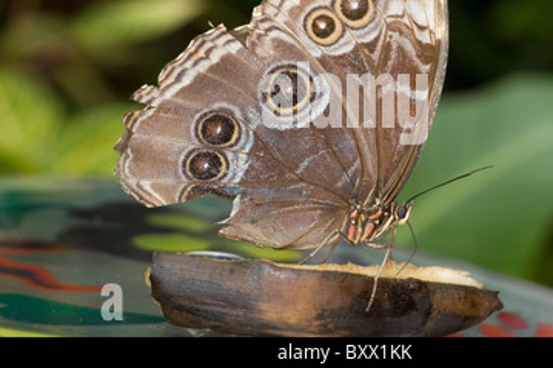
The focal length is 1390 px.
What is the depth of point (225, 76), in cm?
31.0
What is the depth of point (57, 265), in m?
0.298
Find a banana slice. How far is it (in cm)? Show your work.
Position in the image: (315, 296)
Edge pixels: (151, 290), (499, 305)
Size in the image = √((499 - 151)² + (305 - 290)²) = 348 px
True size ≈ 6.9 cm
Distance = focal length · true size / size in the image = 1390 · 6.9 / 348 = 27.6 cm
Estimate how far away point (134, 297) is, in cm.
28.2
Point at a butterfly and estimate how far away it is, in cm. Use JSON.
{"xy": [307, 93], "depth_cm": 31.0}
